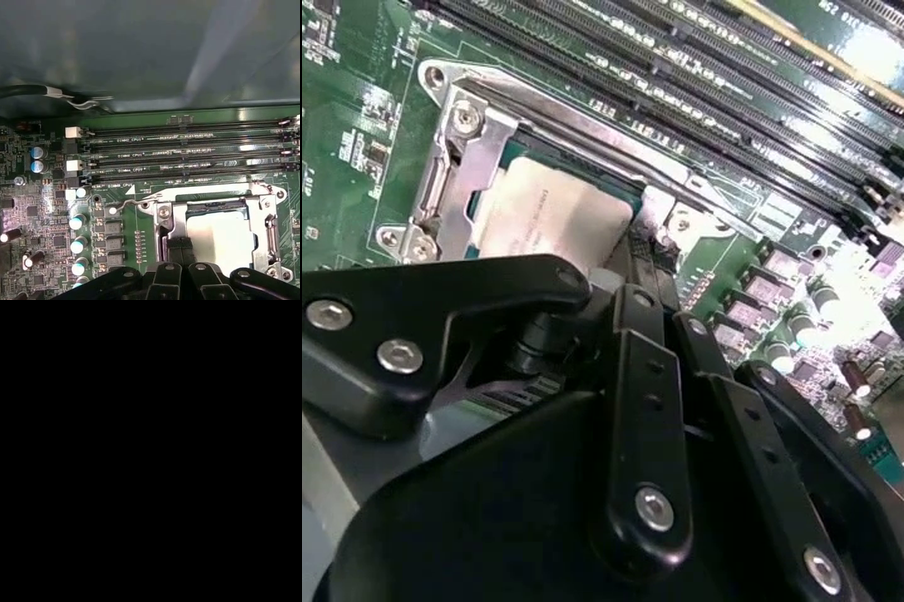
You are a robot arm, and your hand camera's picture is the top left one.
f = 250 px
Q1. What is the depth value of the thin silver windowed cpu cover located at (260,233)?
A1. around 0.159 m

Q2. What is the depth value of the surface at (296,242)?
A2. around 0.165 m

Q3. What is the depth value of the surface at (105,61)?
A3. around 0.099 m

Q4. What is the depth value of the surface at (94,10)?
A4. around 0.068 m

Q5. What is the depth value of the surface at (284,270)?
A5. around 0.163 m

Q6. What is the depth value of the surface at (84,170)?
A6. around 0.157 m

